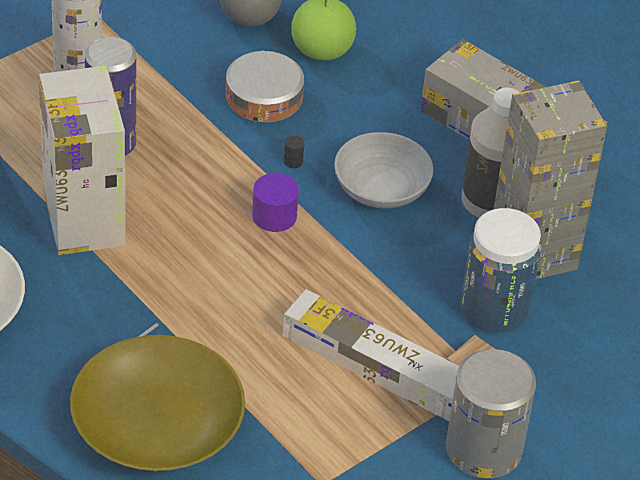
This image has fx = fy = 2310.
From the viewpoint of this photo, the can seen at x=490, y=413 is 2.12 meters away.
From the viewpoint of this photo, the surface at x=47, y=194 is 2.39 meters away.
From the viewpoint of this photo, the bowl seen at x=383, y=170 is 2.47 meters away.
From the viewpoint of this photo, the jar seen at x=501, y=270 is 2.25 meters away.
